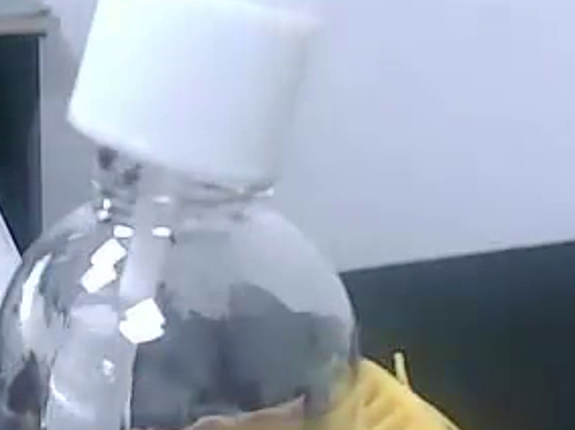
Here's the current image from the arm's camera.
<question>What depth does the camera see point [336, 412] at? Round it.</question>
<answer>10 centimetres</answer>
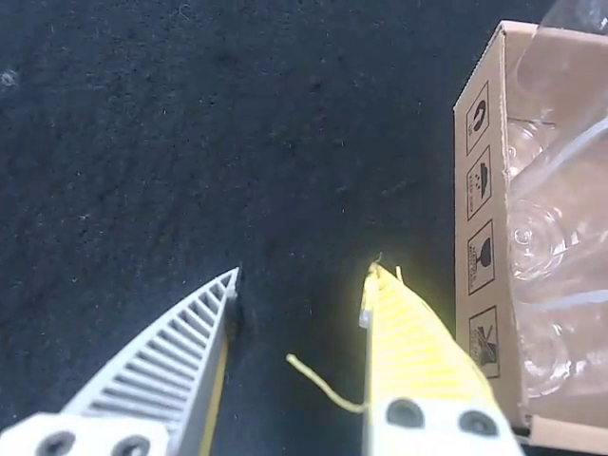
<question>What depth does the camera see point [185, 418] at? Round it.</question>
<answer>8 centimetres</answer>
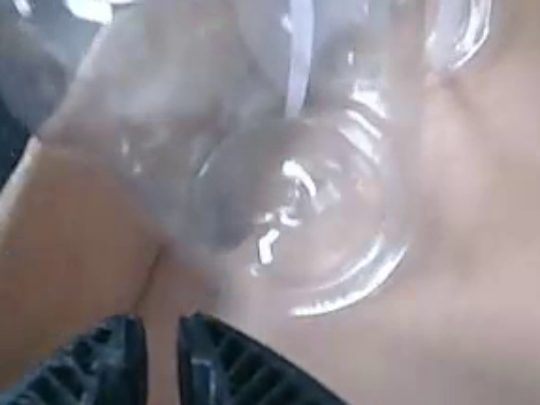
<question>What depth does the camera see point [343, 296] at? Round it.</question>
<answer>14 centimetres</answer>
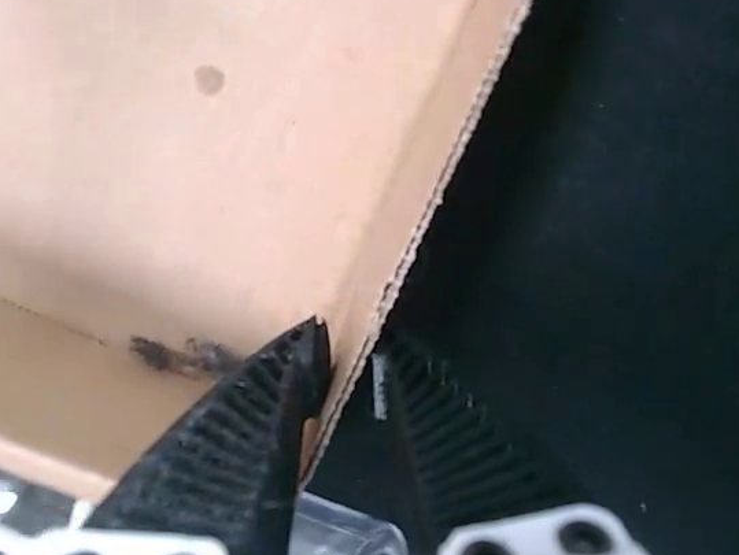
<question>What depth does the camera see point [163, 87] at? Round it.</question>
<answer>14 centimetres</answer>
